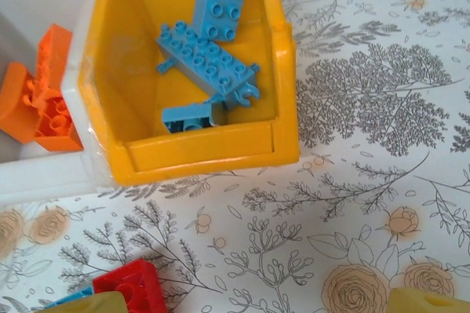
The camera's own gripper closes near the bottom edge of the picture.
Which way should the end effector shift to line up with the yellow bin seen at (205, 150), left or right?
A) right
B) left
B)
Which way should the end effector shift to line up with the loose red block seen at (134, 301), left or right?
A) right
B) left
B)
What's the camera depth reading for the yellow bin seen at (205, 150)?
A) 36.9 cm
B) 72.1 cm
C) 18.9 cm
D) 140.8 cm
C)
Tell me how much farther the gripper must advance to line up with the loose red block seen at (134, 301).
A) 9.3 cm
B) 6.0 cm
B)
in gripper-cam coordinates, is the yellow bin seen at (205, 150) an up move or a down move?
A) down
B) up
B)
